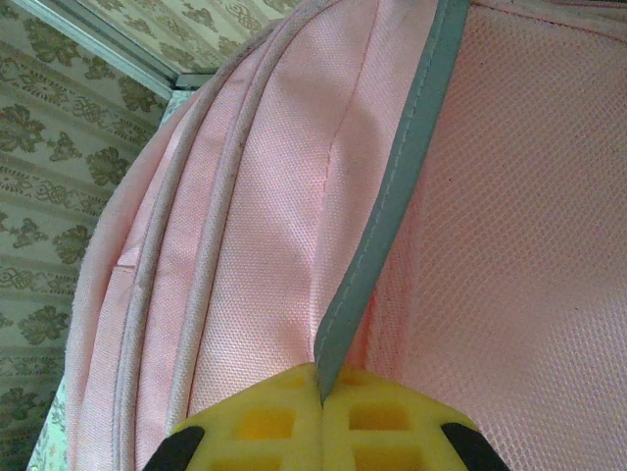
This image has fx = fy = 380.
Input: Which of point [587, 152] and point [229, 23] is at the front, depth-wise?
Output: Point [587, 152].
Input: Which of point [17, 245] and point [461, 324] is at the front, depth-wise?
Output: Point [461, 324].
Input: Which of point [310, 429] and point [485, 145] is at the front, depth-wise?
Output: Point [310, 429].
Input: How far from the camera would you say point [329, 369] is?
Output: 79 millimeters.
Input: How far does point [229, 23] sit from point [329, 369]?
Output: 480 millimeters.
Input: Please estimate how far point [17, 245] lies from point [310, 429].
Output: 680 millimeters.
